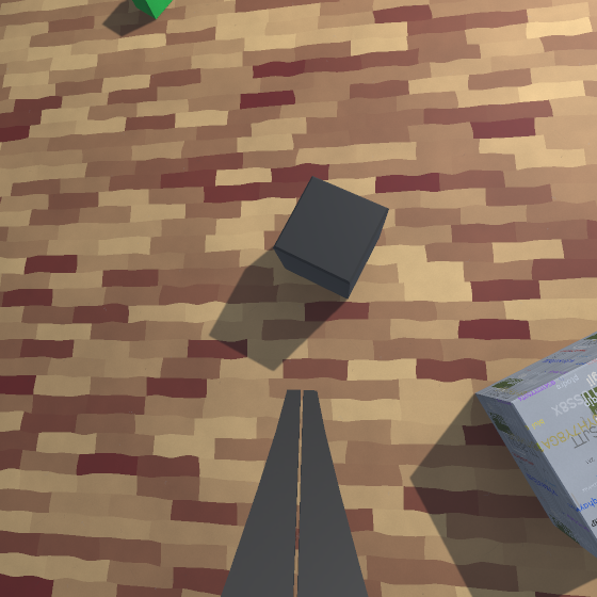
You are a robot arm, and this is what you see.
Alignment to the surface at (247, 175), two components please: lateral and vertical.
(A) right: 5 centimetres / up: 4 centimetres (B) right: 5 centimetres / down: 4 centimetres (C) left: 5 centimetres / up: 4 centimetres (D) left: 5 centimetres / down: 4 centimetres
(C) left: 5 centimetres / up: 4 centimetres
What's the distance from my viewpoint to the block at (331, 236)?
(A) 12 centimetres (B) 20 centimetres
(B) 20 centimetres
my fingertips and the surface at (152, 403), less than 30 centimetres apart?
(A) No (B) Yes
(B) Yes
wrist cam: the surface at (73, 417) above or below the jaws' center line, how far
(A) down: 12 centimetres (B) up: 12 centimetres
(A) down: 12 centimetres
